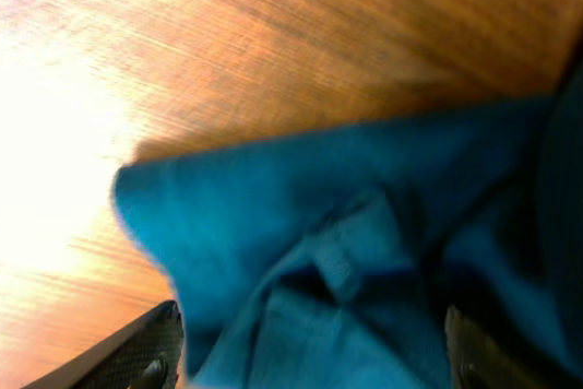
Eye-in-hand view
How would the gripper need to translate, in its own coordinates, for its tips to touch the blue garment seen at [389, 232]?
Looks like 2.7 cm right, 0.4 cm up and 3.8 cm forward.
